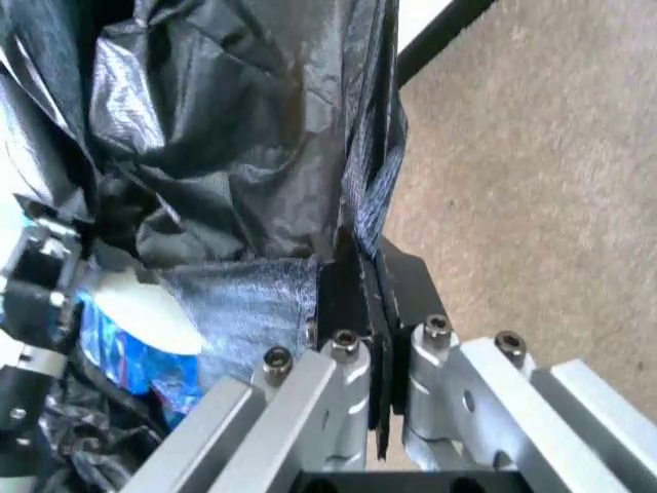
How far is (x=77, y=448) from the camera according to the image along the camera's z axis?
623 millimetres

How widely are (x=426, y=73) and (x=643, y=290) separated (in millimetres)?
388

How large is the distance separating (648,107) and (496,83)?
0.587 ft

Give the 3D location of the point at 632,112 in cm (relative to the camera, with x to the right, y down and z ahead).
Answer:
(37.3, -12.3, 39.4)

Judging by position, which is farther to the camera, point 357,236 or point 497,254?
point 497,254

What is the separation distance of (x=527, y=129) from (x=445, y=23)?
0.19 metres

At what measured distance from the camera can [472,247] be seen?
1.630ft

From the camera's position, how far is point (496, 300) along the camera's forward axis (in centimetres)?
46.5

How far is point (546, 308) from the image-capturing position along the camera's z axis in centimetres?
42.4

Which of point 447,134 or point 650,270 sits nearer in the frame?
point 650,270

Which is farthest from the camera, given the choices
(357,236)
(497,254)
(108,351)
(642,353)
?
(108,351)

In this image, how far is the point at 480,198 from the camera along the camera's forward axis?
499 millimetres

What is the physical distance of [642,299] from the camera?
0.37 m

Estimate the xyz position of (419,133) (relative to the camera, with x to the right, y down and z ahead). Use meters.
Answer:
(0.170, -0.153, 0.583)

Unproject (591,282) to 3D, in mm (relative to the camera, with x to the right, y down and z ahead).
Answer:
(326, 30, 397)

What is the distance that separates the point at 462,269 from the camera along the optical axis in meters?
0.50

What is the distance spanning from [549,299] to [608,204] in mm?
107

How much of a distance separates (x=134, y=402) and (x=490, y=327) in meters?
0.65

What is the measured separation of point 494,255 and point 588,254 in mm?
108

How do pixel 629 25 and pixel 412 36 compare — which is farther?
pixel 412 36

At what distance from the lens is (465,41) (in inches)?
21.46

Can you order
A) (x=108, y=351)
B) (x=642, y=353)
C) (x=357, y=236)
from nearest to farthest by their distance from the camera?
(x=357, y=236), (x=642, y=353), (x=108, y=351)

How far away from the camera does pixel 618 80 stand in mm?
407
